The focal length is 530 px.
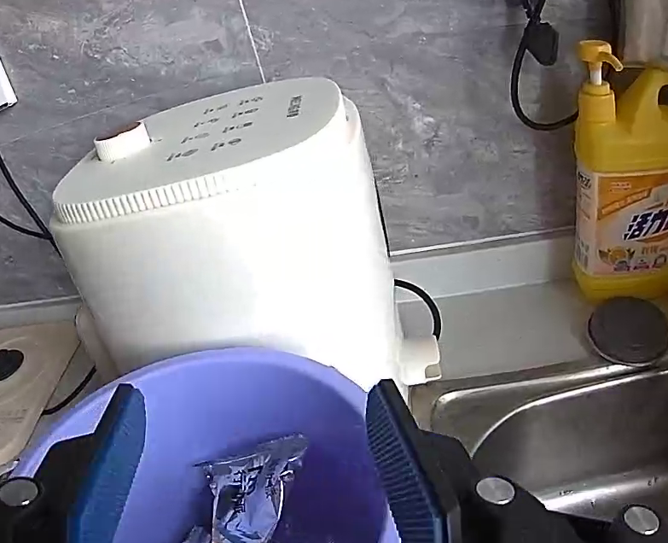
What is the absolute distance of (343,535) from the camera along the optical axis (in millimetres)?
259

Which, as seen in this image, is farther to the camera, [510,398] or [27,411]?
[27,411]

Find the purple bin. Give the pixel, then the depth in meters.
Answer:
(217,379), 0.272 meters

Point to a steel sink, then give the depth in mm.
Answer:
(636, 490), 437 mm

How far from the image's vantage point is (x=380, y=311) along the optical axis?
1.095 feet

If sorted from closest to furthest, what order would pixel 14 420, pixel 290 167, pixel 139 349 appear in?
pixel 290 167
pixel 139 349
pixel 14 420

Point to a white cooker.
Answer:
(227,252)

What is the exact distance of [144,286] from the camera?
0.273m

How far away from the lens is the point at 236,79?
1.445ft

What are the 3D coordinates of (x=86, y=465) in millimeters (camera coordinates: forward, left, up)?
(81, 43, -35)

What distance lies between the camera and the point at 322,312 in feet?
0.956

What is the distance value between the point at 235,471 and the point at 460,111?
0.349 m

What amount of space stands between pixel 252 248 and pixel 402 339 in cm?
19.1

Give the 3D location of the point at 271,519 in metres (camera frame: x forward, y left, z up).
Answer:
(0.261, 0.030, -0.134)

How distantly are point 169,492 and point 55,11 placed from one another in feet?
1.411

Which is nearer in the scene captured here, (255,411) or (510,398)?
(255,411)

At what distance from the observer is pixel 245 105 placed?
0.352 m

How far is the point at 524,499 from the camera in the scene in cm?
7.2

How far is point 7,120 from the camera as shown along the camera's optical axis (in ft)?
1.513

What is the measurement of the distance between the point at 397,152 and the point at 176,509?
0.351m
